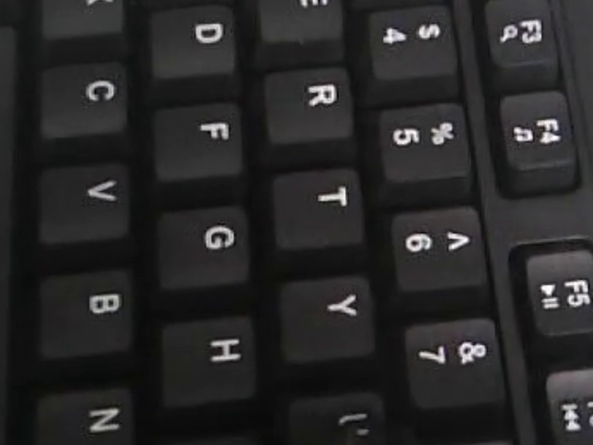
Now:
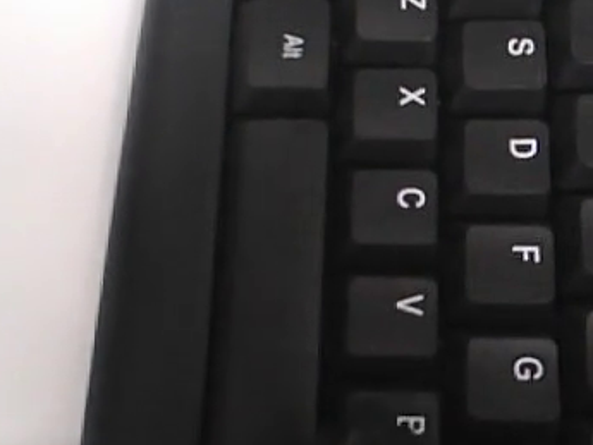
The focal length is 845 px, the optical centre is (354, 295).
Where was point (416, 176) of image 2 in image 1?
[105, 69]
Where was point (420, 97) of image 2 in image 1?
out of view
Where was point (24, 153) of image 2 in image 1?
out of view
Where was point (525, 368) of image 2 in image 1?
[215, 237]
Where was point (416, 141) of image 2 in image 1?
[105, 37]
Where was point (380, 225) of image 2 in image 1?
[71, 119]
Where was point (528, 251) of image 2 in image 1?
[216, 128]
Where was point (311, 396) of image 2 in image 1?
[7, 286]
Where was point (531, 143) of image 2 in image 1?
[217, 27]
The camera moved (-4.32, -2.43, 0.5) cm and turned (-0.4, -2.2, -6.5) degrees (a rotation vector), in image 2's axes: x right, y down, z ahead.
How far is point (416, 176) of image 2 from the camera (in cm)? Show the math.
Same point in image 1: (105, 69)
Lens distortion: small
Corrected for the turn = (105, 69) rotated by (0.4, 2.2, 6.5) degrees = (167, 40)
Shift in x = 167 - 416 = -249 px
Pixels from centre = 167 - 354 = -187 px
Depth = (focal length * move right - pixels from centre * move ahead) / shift = (845 * (-4.32) - (-187) * 0.5) / (-249) = (-3650.4 - (-93.5)) / (-249) = -3556.9 / (-249) = 14.3 cm
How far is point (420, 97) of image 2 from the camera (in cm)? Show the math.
Same point in image 1: out of view, so can't triangulate
Estimated depth ~ 14.8 cm
